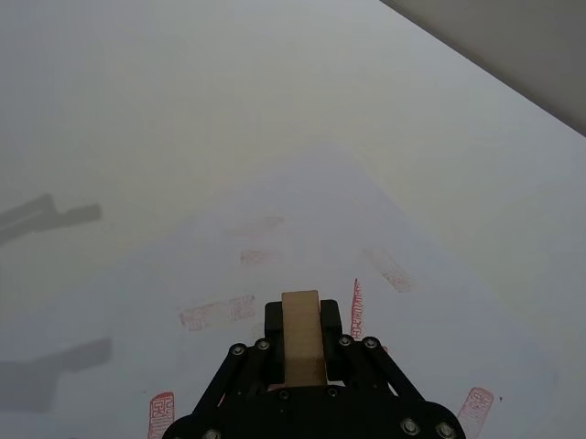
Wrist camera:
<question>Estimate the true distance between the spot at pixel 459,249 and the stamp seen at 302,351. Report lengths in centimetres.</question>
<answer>13.4 centimetres</answer>
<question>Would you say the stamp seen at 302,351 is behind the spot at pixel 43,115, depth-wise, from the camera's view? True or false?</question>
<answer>false</answer>
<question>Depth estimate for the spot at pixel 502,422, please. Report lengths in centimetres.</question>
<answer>18.9 centimetres</answer>
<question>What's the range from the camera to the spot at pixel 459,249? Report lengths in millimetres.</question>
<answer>231 millimetres</answer>
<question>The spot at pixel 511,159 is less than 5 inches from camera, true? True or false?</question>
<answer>false</answer>
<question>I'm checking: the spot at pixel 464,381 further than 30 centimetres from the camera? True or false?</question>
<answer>false</answer>
